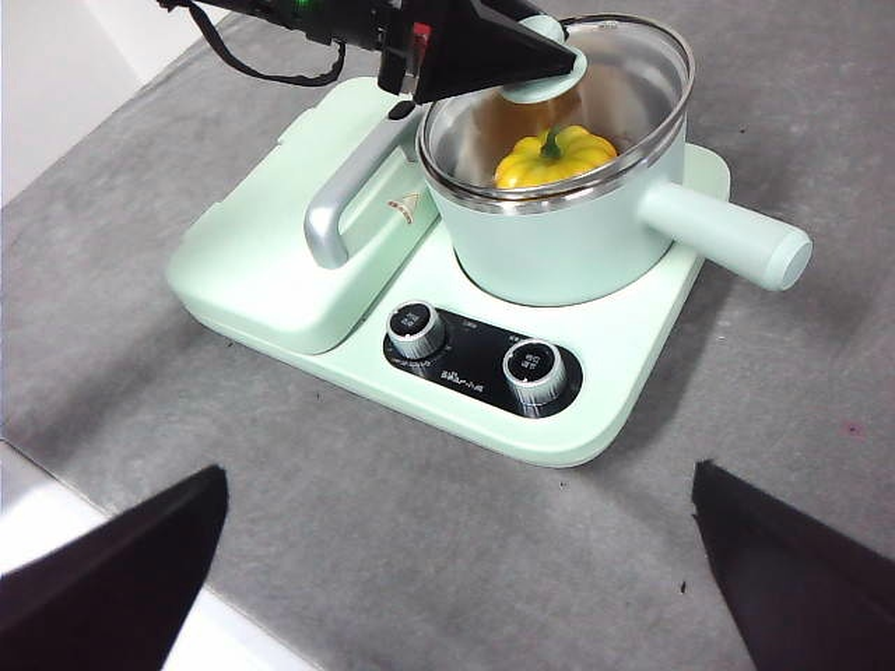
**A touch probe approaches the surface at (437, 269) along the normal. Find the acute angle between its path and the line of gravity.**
0 deg

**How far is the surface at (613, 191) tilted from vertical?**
9 deg

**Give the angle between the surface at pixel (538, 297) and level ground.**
88 deg

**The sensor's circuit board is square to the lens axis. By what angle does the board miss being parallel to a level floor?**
40 deg

